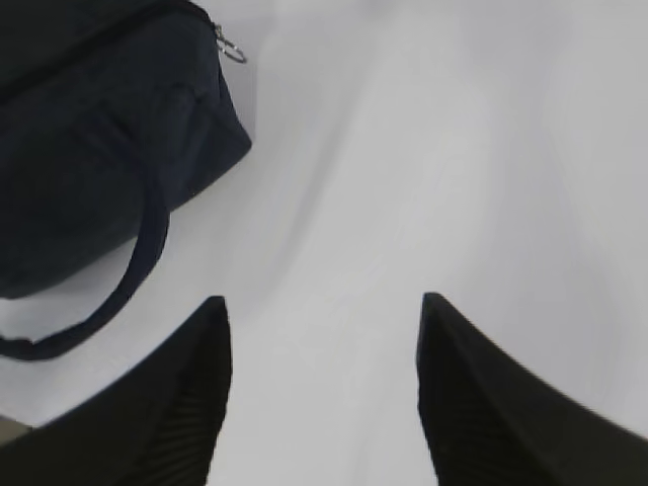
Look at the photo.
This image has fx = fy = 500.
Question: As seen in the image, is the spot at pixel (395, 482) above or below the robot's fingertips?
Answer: Below

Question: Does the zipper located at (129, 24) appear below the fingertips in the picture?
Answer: No

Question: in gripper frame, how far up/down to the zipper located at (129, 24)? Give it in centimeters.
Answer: Up 5.9 cm

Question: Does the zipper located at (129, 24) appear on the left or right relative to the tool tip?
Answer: Left

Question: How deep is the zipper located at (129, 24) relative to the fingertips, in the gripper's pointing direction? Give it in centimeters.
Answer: 19.8 cm

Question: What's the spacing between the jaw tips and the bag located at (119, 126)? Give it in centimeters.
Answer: 20.6 cm

